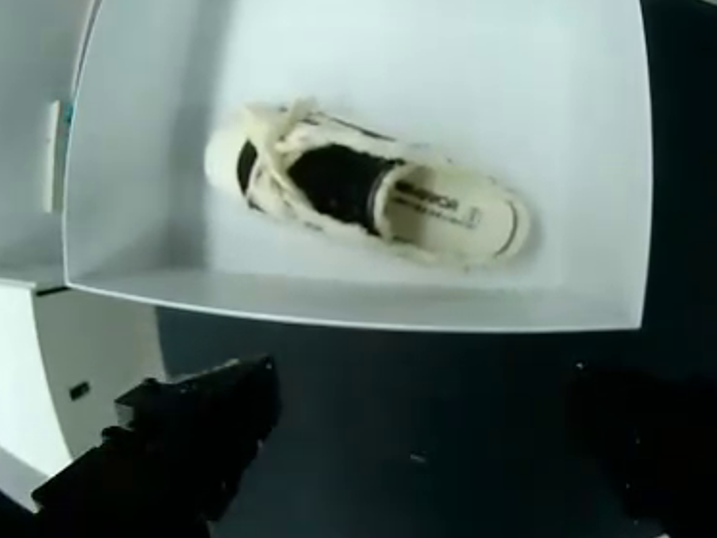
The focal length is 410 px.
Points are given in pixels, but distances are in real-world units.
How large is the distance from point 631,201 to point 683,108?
0.713 feet

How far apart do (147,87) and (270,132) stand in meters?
0.150

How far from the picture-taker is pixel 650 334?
0.318 metres

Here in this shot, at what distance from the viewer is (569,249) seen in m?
0.302

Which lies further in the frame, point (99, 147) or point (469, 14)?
point (469, 14)

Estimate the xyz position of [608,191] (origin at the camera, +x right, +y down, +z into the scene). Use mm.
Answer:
(162, -48, 227)

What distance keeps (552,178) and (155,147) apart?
35.6 cm

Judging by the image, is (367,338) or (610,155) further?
(367,338)

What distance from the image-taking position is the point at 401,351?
1.158ft

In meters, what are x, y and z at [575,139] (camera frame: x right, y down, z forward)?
(0.175, -0.103, 0.285)

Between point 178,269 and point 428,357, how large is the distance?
0.243m

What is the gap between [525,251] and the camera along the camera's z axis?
0.323 metres

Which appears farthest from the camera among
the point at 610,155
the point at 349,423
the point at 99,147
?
the point at 349,423

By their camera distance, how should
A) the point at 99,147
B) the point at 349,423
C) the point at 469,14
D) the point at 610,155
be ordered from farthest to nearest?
1. the point at 349,423
2. the point at 469,14
3. the point at 99,147
4. the point at 610,155

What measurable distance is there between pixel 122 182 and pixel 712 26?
0.620 m

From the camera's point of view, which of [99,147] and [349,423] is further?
[349,423]

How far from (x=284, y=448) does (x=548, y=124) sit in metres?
0.397

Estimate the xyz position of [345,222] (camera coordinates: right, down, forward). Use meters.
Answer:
(-0.008, -0.031, 0.272)

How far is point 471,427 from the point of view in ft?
1.158

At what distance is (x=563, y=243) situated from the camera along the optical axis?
0.315m

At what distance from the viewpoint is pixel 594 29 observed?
0.227 meters

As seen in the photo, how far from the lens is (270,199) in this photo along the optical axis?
27.1 cm

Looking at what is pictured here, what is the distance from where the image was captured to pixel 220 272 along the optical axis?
1.180 ft
